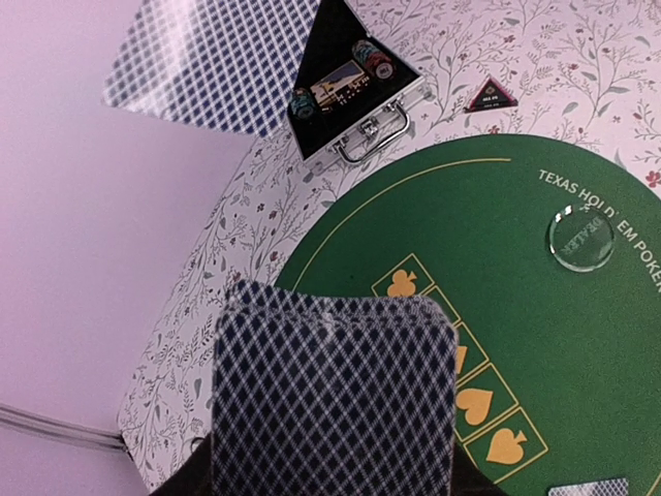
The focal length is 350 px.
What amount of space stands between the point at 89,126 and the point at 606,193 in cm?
67.3

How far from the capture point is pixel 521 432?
21.4 cm

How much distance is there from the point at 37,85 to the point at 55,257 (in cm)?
27.5

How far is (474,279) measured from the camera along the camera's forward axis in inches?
11.63

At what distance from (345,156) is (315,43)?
240mm

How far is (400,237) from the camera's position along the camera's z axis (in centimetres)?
36.5

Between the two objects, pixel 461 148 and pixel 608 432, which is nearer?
pixel 608 432

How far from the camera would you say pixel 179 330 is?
1.775 ft

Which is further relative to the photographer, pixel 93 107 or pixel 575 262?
pixel 93 107

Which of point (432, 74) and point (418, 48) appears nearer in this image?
point (432, 74)

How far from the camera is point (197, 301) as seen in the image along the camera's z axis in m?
0.542

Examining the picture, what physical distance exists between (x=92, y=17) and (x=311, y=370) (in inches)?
24.81

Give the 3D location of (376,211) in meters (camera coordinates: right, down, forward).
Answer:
(0.056, -0.037, 0.401)

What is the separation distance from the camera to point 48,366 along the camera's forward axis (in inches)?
17.95

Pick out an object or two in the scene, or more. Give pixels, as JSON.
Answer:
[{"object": "clear dealer disc", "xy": [580, 238]}]

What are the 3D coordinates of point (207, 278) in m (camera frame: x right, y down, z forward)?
(-0.197, 0.057, 0.552)

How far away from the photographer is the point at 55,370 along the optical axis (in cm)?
46.6

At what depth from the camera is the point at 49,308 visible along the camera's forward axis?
1.479ft
